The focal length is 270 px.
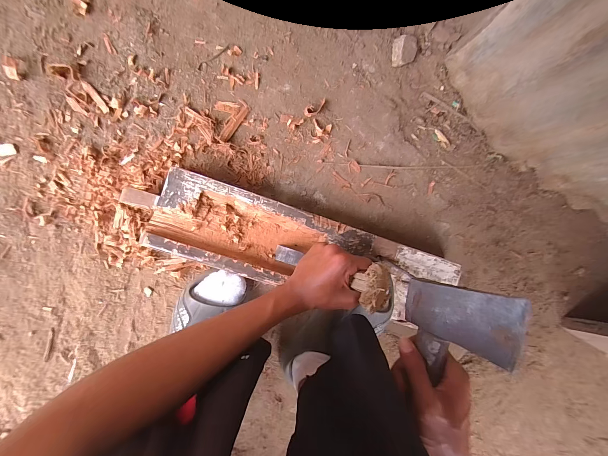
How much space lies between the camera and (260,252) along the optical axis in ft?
1.560

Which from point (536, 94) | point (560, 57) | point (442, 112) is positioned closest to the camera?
point (560, 57)

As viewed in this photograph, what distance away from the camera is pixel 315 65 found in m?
0.501

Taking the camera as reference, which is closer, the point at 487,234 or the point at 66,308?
the point at 66,308

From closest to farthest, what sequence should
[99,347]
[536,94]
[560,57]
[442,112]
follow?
1. [560,57]
2. [536,94]
3. [99,347]
4. [442,112]

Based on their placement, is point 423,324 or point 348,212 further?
point 348,212

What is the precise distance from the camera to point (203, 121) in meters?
0.470

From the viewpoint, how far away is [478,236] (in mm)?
570

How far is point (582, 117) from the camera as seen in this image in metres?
0.408

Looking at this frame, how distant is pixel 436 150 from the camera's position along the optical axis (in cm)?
55.9

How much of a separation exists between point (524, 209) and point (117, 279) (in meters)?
0.813

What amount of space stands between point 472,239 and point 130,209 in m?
0.651

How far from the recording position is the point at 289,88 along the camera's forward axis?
0.496 meters

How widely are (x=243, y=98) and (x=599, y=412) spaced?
101.6 cm

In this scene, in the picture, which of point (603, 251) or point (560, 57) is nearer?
point (560, 57)

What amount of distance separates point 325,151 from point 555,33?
350 mm

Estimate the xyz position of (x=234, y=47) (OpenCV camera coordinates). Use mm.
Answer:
(-120, -310, 470)

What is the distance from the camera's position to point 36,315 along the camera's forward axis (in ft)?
1.500

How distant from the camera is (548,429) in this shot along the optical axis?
607mm

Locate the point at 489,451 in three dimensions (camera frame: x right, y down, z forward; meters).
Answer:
(0.416, 0.501, 0.614)

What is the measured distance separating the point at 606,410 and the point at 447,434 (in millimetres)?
684

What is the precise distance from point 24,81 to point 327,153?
498 mm

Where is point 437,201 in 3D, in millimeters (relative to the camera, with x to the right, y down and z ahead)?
(269, -54, 551)
